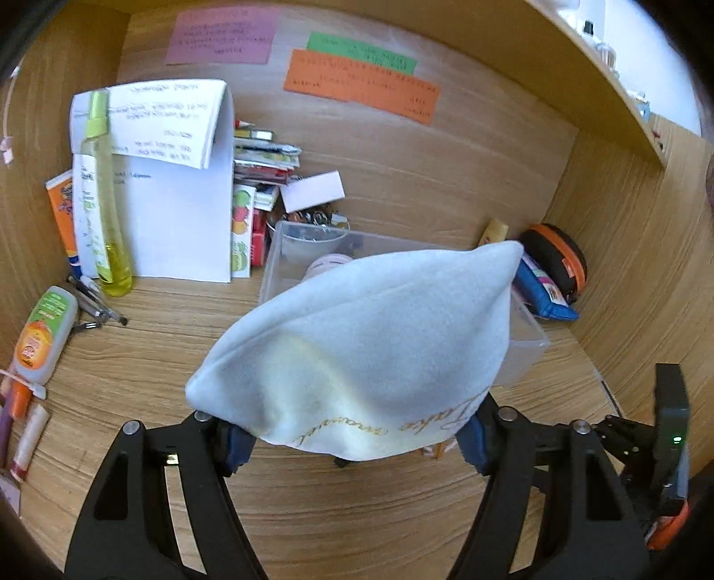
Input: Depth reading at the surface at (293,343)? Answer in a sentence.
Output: Looking through the camera, the surface at (293,343) is about 6.0 cm away.
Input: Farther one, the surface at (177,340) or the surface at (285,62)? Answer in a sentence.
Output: Depth comparison of the surface at (177,340) and the surface at (285,62): the farther is the surface at (285,62).
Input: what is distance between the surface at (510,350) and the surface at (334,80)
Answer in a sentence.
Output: As the crow flies, the surface at (510,350) to the surface at (334,80) is 36.5 cm.
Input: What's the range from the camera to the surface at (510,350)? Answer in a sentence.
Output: The distance between the lens and the surface at (510,350) is 20.5 cm.
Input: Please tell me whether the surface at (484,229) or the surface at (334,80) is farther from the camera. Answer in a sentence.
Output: Of the surface at (484,229) and the surface at (334,80), the more remote from the camera is the surface at (484,229).
